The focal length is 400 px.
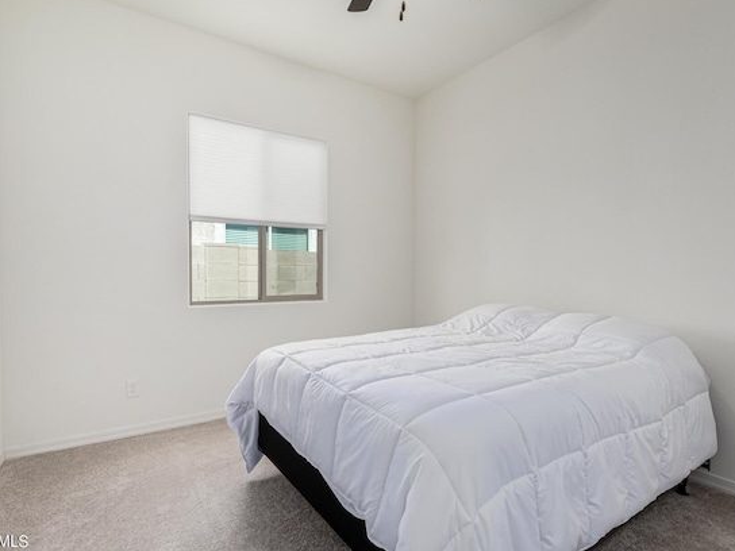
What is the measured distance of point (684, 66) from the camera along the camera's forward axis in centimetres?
226

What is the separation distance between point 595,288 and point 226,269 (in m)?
2.74

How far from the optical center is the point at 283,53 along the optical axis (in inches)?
128

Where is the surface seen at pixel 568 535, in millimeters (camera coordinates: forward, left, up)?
(1235, -617, -801)

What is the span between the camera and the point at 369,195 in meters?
3.88

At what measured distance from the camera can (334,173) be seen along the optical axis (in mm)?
3655

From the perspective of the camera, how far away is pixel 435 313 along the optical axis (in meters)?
3.94

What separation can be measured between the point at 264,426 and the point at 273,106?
8.22ft

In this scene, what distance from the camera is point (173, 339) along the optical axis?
9.57ft

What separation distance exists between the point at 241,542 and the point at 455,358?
120 centimetres

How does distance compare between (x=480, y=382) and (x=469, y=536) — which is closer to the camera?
(x=469, y=536)

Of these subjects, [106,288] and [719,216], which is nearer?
[719,216]

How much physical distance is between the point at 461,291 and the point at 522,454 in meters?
2.53

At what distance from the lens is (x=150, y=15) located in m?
2.79

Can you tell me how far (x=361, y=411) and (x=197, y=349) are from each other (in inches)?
80.8

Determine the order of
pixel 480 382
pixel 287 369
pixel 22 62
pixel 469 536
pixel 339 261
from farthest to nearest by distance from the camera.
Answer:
1. pixel 339 261
2. pixel 22 62
3. pixel 287 369
4. pixel 480 382
5. pixel 469 536

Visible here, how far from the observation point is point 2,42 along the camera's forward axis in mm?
2363

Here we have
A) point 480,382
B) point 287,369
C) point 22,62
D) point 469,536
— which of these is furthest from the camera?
point 22,62

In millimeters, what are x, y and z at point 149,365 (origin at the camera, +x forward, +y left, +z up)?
(2822, 1539, -634)

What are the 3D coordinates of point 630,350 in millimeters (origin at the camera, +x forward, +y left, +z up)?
(1944, -1267, -363)

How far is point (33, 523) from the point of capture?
1.77 meters

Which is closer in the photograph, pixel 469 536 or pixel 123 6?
pixel 469 536

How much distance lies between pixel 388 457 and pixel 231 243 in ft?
8.27
